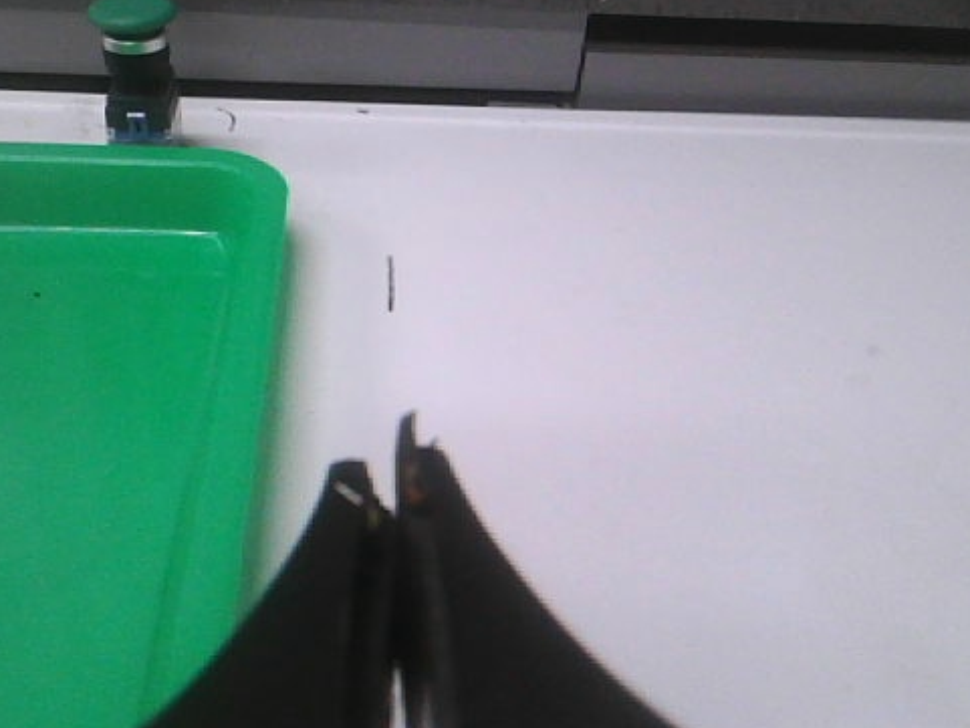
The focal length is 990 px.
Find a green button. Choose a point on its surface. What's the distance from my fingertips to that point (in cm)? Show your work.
Where the fingertips would meet: at (398, 533), depth ≈ 11.7 cm
Green button: at (126, 13), depth ≈ 43.1 cm
Forward = object depth − fingertip depth = 43.1 − 11.7 = 31.4 cm
Right of the fingertips ≈ -11.0 cm
Down from the fingertips ≈ -13.9 cm
Distance = √(forward² + right² + down²) = √(31.4² + (-11.0)² + (-13.9)²) = 36.1 cm
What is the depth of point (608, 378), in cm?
35.6
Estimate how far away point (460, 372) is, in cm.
35.6
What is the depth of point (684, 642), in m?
0.268
